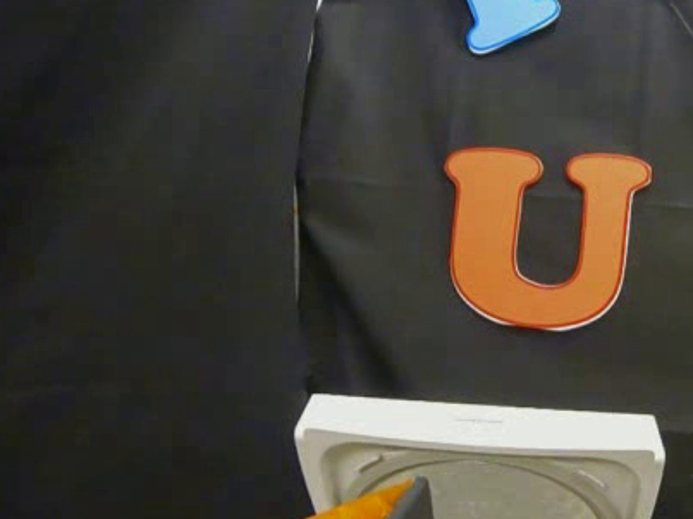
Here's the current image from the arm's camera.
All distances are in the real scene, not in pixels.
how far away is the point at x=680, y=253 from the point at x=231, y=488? about 33.9in
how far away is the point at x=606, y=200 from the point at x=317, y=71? about 22.7in
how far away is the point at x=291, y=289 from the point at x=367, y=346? about 6.8in
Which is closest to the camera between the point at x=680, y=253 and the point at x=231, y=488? the point at x=680, y=253
